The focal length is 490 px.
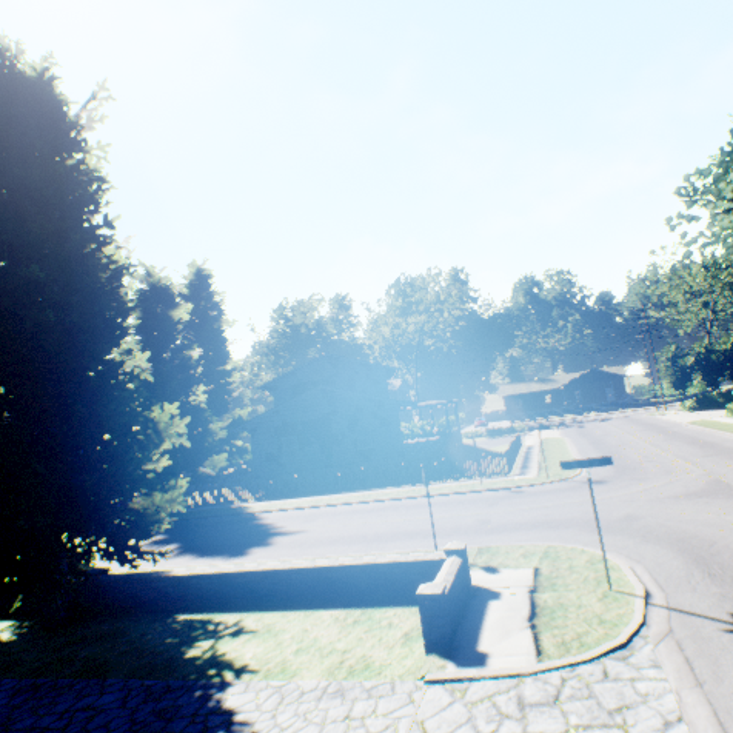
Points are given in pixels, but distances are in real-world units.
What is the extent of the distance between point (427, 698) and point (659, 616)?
425cm

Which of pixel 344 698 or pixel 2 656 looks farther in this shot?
pixel 2 656

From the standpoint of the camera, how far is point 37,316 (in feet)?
41.3

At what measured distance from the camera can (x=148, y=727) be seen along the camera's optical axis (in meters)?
7.84

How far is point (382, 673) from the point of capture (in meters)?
8.16

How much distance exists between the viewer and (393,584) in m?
11.4

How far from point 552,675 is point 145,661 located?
25.1 ft

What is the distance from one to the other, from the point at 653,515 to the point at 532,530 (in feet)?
11.7

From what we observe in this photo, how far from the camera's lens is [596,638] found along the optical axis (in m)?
7.83

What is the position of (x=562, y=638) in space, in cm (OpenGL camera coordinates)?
(318, -433, -802)

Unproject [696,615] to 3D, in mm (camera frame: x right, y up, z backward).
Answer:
(5520, -4114, -8150)

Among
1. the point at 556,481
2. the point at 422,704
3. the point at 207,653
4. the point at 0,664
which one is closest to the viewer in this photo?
the point at 422,704

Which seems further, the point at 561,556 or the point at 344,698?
the point at 561,556

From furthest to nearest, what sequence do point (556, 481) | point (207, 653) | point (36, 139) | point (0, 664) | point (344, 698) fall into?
point (556, 481), point (36, 139), point (0, 664), point (207, 653), point (344, 698)

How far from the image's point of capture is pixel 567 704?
6.45m

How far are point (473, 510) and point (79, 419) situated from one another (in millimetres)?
13336

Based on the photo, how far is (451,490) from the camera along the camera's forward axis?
2335cm

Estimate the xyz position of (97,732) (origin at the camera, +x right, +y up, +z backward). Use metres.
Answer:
(-3.94, -5.38, -7.97)

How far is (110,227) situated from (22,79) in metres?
4.19

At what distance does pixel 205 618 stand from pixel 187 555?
7.63 metres

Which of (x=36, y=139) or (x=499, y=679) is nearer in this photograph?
(x=499, y=679)

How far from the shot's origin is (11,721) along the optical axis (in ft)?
28.8

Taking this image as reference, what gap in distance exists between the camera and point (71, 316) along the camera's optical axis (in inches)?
579
